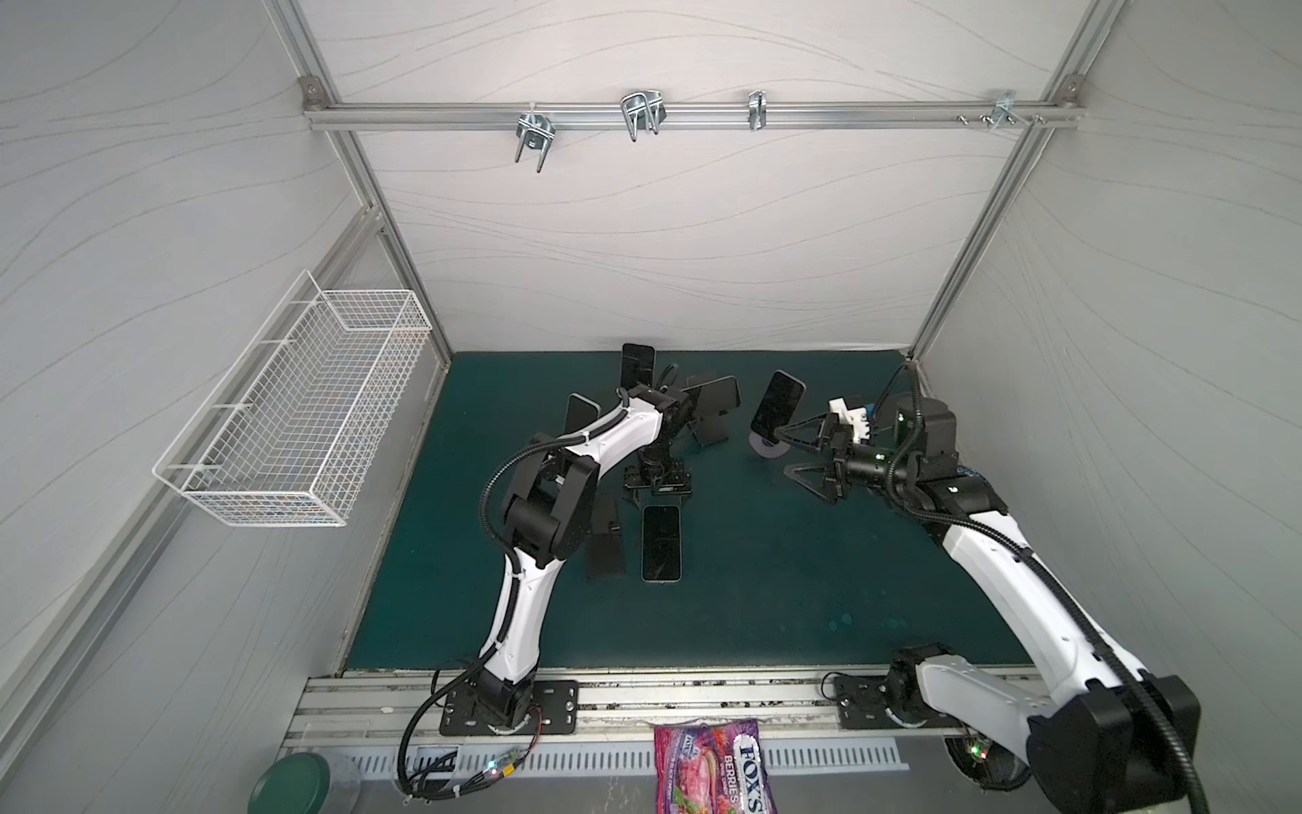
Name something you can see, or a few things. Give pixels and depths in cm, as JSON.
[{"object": "right tilted black phone", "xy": [783, 387], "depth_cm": 97.6}, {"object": "front phone black landscape", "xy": [664, 550], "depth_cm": 90.0}, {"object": "centre landscape black phone", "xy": [689, 403], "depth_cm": 87.1}, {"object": "white wire basket", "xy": [298, 419], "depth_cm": 70.5}]
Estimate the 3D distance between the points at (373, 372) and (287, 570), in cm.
34.0
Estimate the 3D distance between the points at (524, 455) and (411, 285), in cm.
73.4
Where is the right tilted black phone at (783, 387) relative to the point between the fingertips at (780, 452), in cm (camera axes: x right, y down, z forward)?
5.9, -10.2, 23.1
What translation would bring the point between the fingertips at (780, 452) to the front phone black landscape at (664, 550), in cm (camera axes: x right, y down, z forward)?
-17.4, 19.5, 15.4
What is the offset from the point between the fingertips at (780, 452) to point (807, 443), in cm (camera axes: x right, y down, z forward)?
1.7, -2.0, -8.3
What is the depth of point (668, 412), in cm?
74.8
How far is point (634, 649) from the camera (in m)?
0.798
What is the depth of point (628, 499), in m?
0.876
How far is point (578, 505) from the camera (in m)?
0.558
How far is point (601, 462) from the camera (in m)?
0.592
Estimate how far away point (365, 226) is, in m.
0.899
